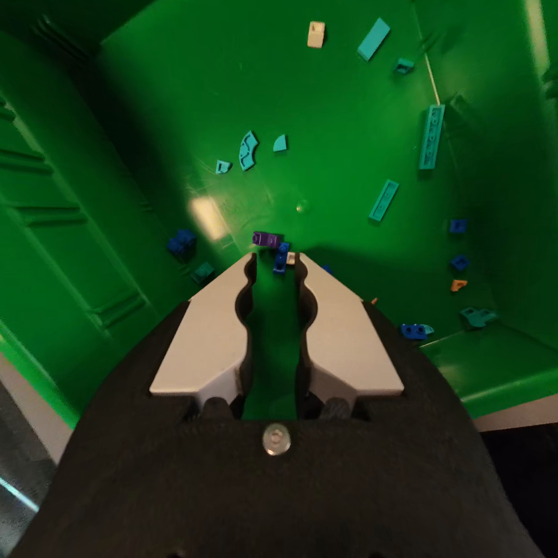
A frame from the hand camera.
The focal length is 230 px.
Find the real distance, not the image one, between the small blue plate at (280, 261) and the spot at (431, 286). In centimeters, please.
10.7 cm
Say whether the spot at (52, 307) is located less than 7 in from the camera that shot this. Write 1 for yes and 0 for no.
1
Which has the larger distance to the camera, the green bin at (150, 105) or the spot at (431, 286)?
The spot at (431, 286)
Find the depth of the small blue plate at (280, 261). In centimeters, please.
16.0 cm
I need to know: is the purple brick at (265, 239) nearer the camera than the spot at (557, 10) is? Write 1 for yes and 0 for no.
0
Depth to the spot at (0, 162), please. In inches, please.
3.5 in
